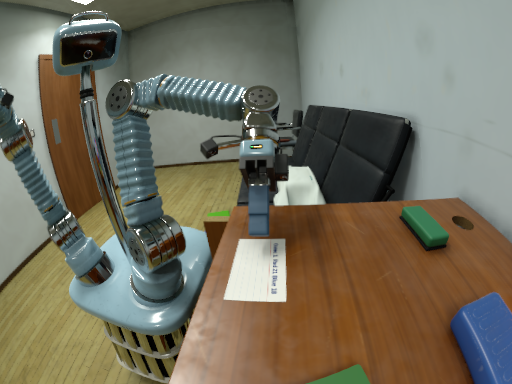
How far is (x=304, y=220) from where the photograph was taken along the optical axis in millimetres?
389

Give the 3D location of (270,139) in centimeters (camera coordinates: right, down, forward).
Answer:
(2.1, -7.7, 30.4)

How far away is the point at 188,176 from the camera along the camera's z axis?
3.11 metres

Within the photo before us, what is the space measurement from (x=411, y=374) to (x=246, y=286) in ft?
0.73

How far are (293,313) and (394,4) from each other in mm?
1022

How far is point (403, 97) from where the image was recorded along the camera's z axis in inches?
24.31

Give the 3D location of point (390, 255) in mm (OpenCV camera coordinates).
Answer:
(206, 97, 270)

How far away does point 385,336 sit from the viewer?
0.16 meters

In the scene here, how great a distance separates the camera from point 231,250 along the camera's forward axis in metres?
0.33

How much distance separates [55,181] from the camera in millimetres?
1697

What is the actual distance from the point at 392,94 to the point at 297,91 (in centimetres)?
265.8

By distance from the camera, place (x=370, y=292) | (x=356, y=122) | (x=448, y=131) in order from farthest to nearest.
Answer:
(x=356, y=122) → (x=448, y=131) → (x=370, y=292)

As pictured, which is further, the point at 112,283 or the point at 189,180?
the point at 189,180

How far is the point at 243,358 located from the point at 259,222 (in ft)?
0.60

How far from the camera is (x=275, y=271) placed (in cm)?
27.5

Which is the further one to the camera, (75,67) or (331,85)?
(331,85)

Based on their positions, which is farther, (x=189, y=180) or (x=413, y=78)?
(x=189, y=180)

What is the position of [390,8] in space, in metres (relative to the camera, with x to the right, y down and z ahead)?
(0.537, -0.732, 0.495)

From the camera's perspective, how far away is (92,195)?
2327 mm

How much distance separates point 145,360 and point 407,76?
4.623 ft

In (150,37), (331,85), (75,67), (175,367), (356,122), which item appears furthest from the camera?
(150,37)

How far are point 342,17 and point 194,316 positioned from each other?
161.0cm

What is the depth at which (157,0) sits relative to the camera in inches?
75.69
